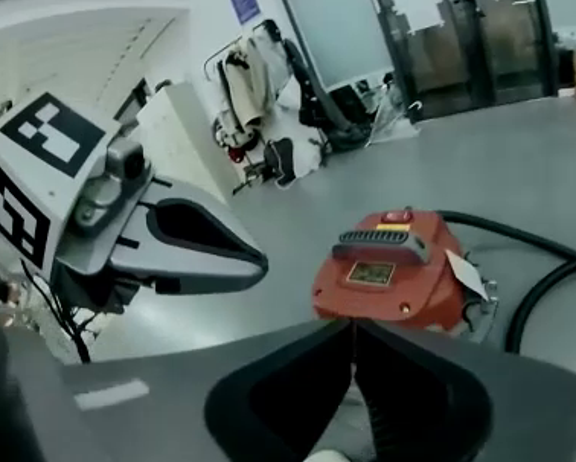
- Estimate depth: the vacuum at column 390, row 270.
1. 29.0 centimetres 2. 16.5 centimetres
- 1
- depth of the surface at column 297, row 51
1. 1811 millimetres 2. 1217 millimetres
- 1
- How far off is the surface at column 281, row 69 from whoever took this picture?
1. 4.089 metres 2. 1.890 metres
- 2
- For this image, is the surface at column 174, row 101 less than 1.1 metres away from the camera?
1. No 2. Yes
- 1
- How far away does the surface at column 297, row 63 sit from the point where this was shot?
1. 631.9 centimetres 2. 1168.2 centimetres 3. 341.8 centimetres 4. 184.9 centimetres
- 4
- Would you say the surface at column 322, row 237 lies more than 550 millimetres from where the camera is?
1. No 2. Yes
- 2
